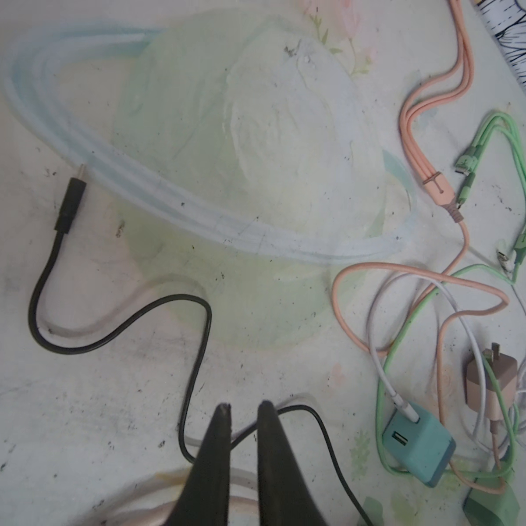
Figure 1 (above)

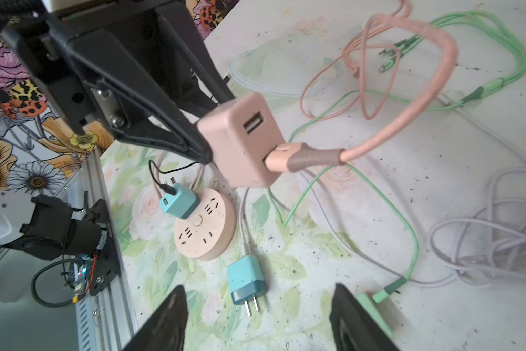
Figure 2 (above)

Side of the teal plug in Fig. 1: right.
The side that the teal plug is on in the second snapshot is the left.
